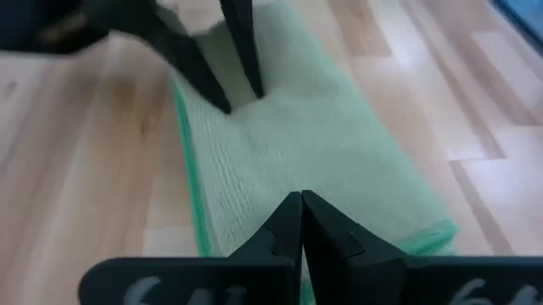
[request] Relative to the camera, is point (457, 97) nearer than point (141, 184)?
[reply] No
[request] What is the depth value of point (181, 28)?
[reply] 5.7 inches
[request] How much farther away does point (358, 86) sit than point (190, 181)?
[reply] 2.2 inches
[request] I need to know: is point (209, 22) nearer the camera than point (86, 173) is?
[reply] No
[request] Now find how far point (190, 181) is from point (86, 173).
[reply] 2.2 inches
